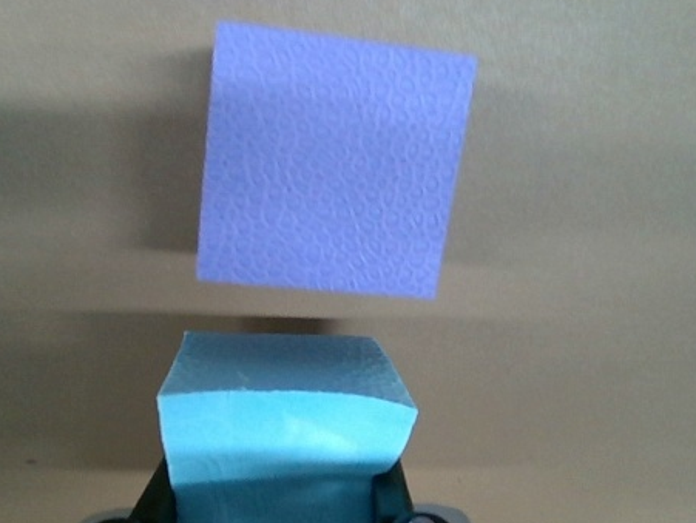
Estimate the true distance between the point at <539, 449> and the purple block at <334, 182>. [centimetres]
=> 16.0 centimetres
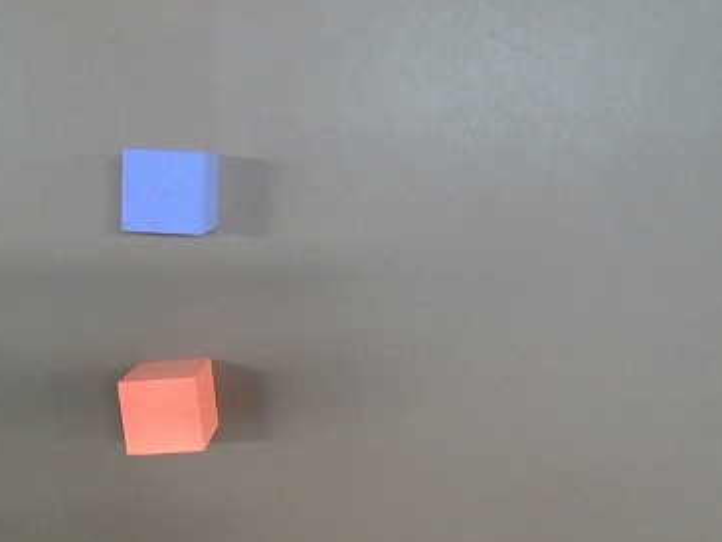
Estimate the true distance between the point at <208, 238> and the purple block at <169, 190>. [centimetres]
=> 7.8 centimetres
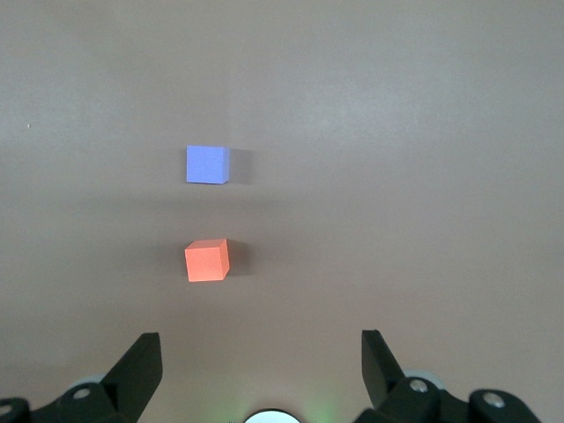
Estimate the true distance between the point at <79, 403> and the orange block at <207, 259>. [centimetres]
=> 49.9 centimetres
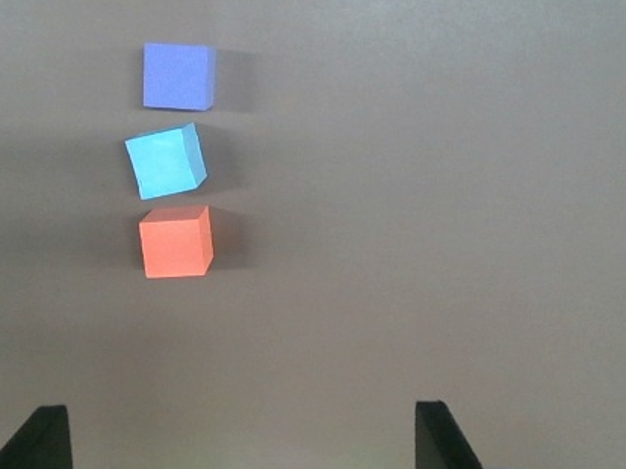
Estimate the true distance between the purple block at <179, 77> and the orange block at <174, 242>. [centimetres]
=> 16.6 centimetres
